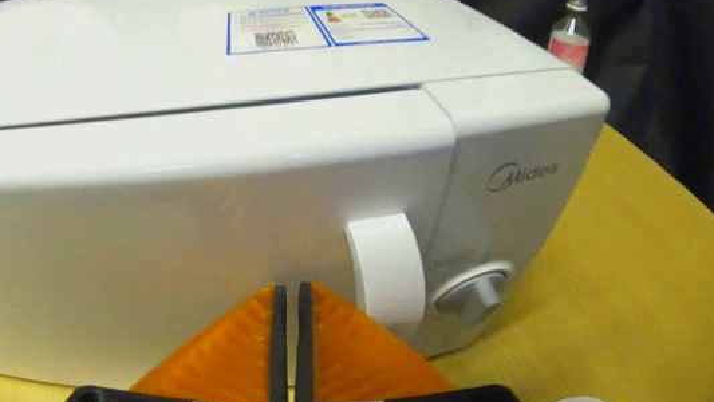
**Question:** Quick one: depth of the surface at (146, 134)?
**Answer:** 10.9 centimetres

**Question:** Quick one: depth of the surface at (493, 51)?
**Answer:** 16.0 centimetres

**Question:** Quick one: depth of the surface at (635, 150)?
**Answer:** 51.4 centimetres

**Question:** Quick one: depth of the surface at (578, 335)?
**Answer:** 31.8 centimetres

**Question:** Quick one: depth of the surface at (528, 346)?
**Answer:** 31.5 centimetres

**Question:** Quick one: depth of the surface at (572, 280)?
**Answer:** 36.4 centimetres

